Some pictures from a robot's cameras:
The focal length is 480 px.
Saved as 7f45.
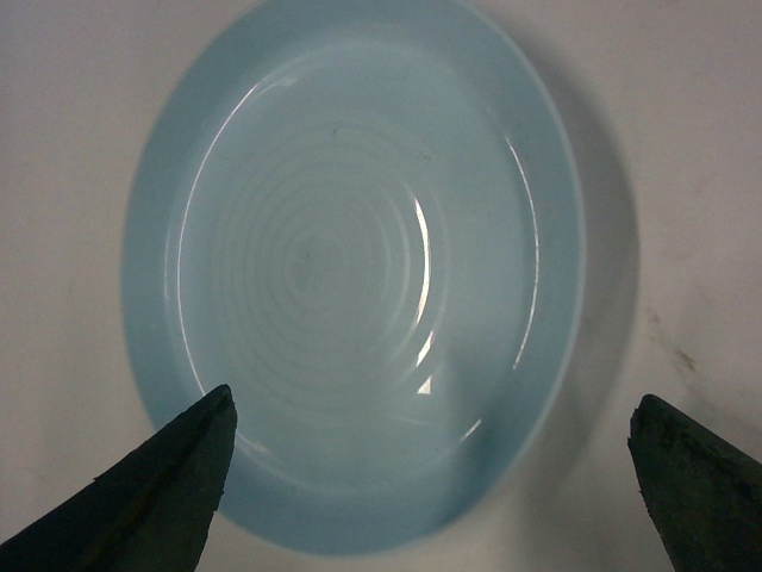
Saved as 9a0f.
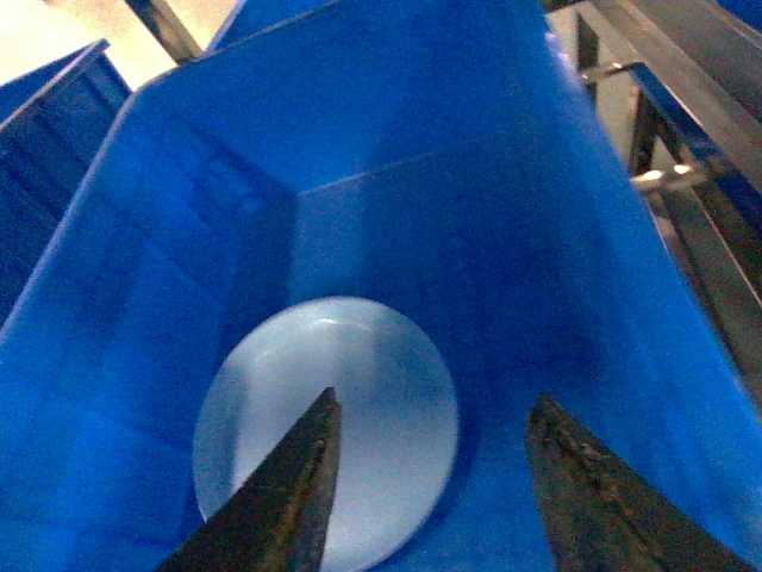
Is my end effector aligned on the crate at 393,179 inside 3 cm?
no
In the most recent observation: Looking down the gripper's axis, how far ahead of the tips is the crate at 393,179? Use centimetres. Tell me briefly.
39.8 cm.
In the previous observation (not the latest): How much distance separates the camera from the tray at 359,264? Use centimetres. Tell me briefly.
Its depth is about 16.6 cm.
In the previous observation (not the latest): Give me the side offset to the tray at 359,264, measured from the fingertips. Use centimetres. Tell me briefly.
2.1 cm left.
